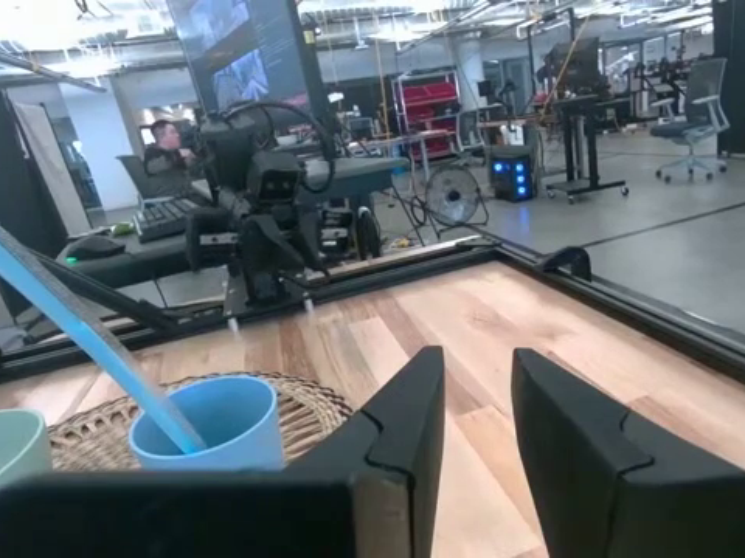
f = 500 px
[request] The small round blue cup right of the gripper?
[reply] No.
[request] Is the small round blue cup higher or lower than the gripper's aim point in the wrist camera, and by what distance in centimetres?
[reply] down: 13
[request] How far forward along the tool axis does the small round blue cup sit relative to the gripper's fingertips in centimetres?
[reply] 17
